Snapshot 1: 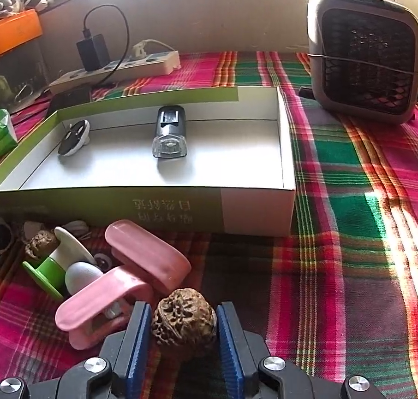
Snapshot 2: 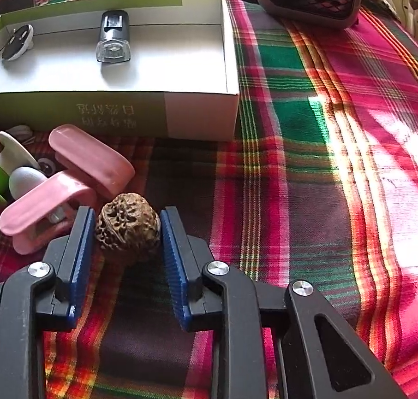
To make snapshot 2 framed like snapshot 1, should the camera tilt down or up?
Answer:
up
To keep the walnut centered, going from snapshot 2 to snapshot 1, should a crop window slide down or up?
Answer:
down
